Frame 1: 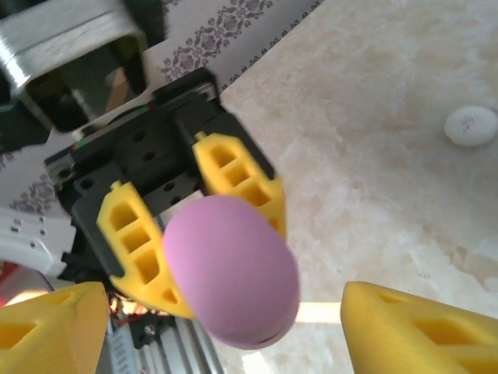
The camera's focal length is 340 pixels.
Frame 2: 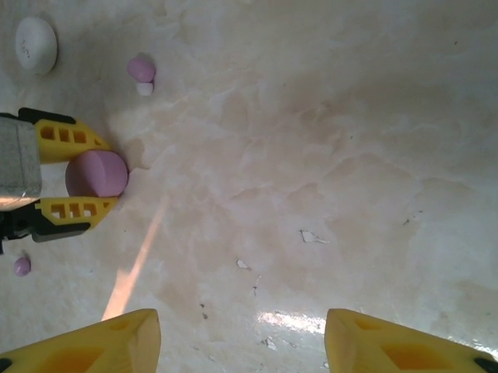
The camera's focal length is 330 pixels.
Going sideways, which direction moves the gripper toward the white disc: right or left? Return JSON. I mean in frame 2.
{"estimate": "left"}
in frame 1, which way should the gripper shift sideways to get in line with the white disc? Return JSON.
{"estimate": "right"}
